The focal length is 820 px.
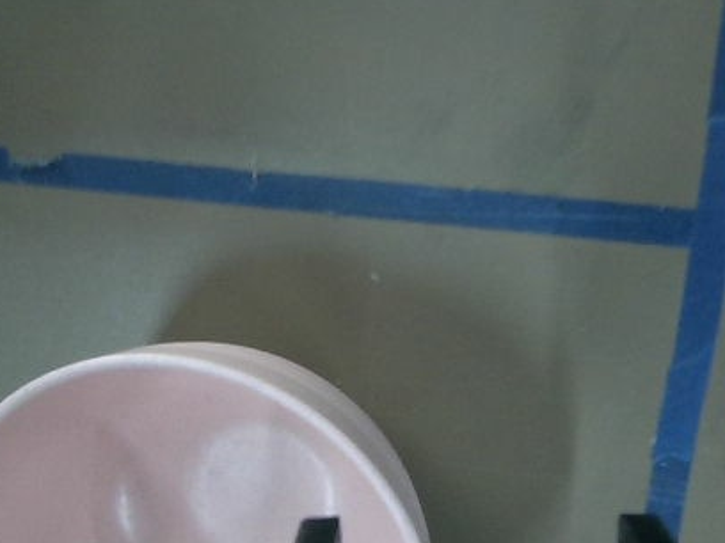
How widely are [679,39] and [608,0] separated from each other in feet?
0.063

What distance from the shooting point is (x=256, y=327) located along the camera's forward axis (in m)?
0.232

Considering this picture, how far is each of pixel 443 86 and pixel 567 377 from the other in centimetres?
8.3

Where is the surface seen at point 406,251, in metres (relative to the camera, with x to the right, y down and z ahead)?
(0.012, -0.005, 0.217)

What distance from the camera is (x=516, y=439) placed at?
223 millimetres

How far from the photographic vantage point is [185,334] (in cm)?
23.7

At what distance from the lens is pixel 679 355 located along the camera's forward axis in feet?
0.680

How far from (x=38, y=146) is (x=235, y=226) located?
0.195 ft

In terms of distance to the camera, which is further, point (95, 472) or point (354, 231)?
point (95, 472)

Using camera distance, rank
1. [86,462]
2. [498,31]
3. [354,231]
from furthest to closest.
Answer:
1. [86,462]
2. [354,231]
3. [498,31]

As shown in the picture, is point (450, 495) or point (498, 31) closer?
point (498, 31)

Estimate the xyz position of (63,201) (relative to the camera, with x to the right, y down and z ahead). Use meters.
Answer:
(-0.083, -0.020, 0.236)

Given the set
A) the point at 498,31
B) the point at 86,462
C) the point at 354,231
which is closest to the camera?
the point at 498,31

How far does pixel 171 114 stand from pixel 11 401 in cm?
8.2

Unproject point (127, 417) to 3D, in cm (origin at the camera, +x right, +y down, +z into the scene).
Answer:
(-6.6, 4.1, 23.7)

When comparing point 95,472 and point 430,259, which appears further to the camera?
point 95,472

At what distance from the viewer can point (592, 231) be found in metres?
0.205

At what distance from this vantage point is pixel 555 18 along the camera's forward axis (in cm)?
19.5

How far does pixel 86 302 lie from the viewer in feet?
0.794

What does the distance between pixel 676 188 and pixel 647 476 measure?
0.257 feet

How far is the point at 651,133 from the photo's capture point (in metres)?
0.196

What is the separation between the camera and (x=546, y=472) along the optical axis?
22.4 centimetres

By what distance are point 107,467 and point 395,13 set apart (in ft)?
0.505
